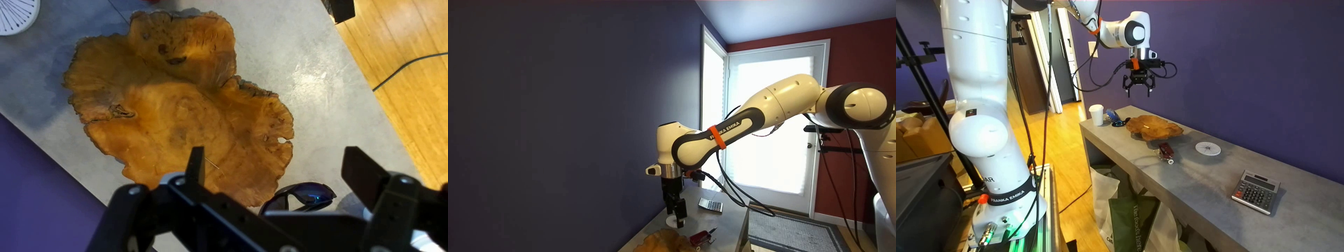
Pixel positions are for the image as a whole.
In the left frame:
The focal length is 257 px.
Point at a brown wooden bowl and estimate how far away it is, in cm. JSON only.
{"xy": [174, 115], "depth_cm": 36.8}
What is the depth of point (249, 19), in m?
0.344
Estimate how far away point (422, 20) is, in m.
1.170
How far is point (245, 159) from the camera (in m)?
0.380
